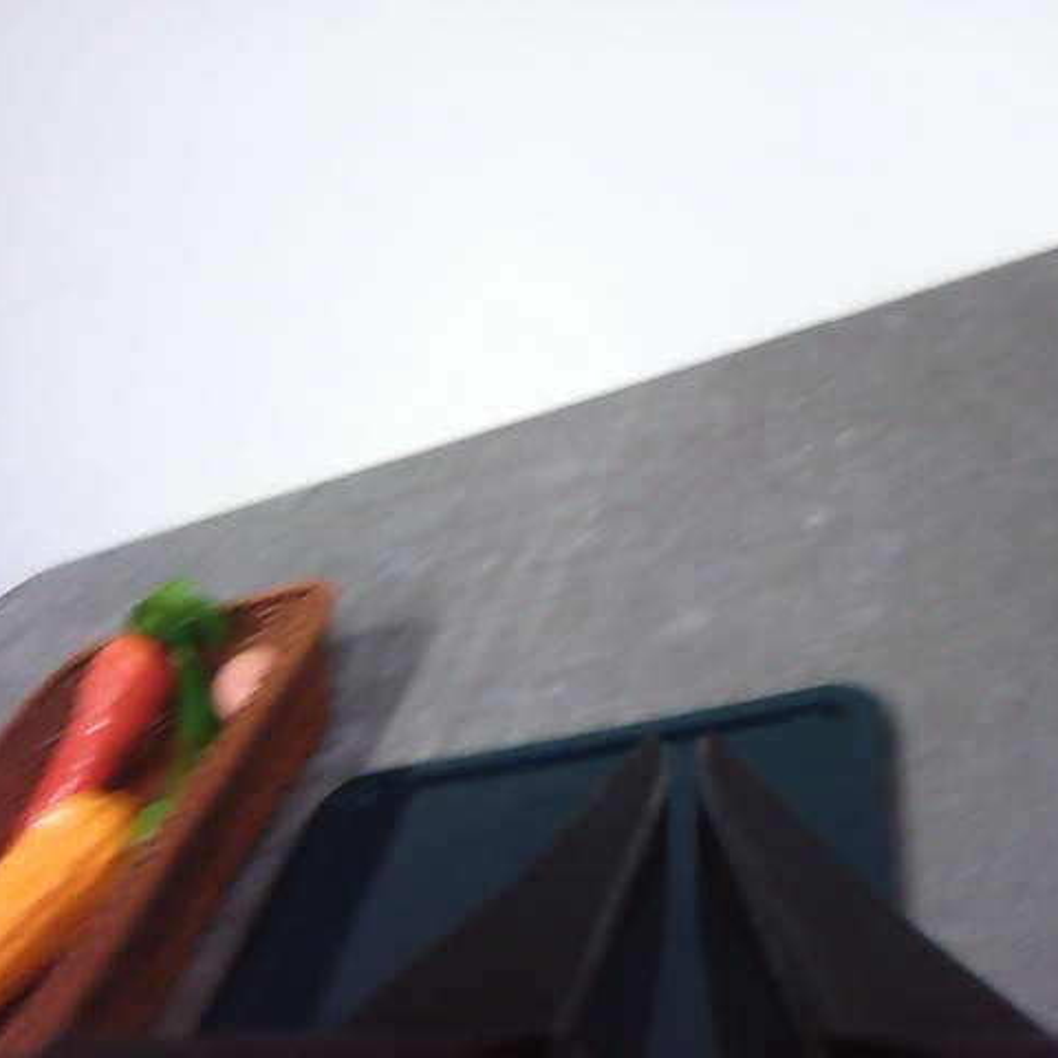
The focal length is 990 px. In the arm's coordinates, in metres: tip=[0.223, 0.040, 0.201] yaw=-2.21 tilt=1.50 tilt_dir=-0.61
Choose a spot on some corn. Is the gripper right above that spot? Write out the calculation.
Corn: pixel (31, 893)
Spot straight below the gripper: below the image
Offset right in the image ≈ -0.336 m
Offset up in the image ≈ 0.202 m
Image right, in the arm's axes = (cos(yaw), sin(yaw)) = (cos(-2.21), sin(-2.21)) = (-0.597, -0.803)
Image up, in the arm's axes = (-sin(yaw), cos(yaw)) = (0.803, -0.597)
Move = offset right * image right + offset up * image up = -0.336 * (-0.597, -0.803) + 0.202 * (0.803, -0.597) = (0.363, 0.149) m
Target = tip + move = (0.223, 0.040) + (0.363, 0.149) = (0.586, 0.189) m
Length of the move = sqrt(0.363^2 + 0.149^2) = 0.392 m
Lined up (within 0.02 m)? 0.392 >= 0.02, so no
